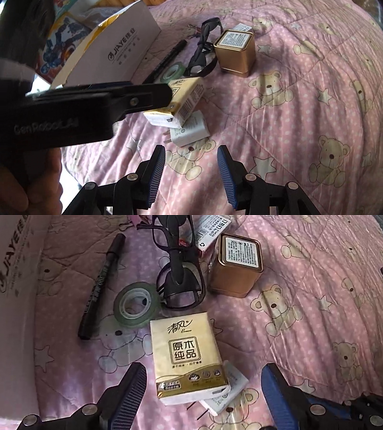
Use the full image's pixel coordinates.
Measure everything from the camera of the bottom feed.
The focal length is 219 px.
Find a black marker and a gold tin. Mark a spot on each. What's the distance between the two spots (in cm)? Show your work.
Black marker: at (101, 286), depth ≈ 20.6 cm
Gold tin: at (237, 266), depth ≈ 20.5 cm
Offset in the image plane ≈ 13.9 cm
Depth offset = 20.6 − 20.5 = 0.1 cm
Straight-line distance = √(offset in the image plane² + depth offset²) = √(13.9² + 0.1²) = 13.9 cm
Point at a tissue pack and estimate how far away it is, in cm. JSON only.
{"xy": [187, 358], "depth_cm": 16.5}
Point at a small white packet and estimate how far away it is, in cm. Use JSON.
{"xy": [212, 228], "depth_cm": 26.7}
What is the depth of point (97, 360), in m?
0.182
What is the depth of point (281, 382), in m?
0.096
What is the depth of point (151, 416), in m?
0.169
